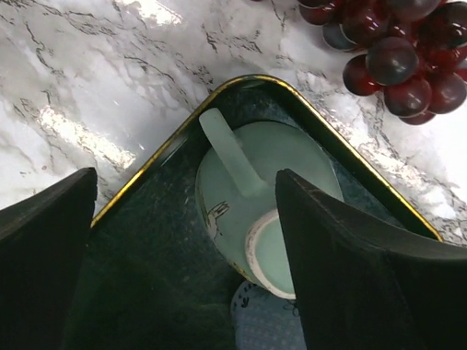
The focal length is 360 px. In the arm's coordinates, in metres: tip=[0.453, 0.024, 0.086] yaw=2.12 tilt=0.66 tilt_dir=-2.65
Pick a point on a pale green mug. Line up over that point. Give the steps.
Pale green mug: pixel (258, 185)
Going straight down, the gripper lands at: (184, 142)
Gap right in the image: about 0.033 m
Gap up in the image: about -0.008 m
Image right, in the arm's axes = (cos(yaw), sin(yaw)) = (cos(2.12), sin(2.12)) = (-0.522, 0.853)
Image up, in the arm's axes = (-sin(yaw), cos(yaw)) = (-0.853, -0.522)
Move = gap right * image right + gap up * image up = 0.033 * (-0.522, 0.853) + (-0.008) * (-0.853, -0.522) = (-0.010, 0.032) m
Goal = tip + move = (0.453, 0.024) + (-0.010, 0.032) = (0.443, 0.056) m
Length of the move = sqrt((-0.010)^2 + 0.032^2) = 0.034 m
Already lined up (within 0.02 m)? 0.034 >= 0.02, so no
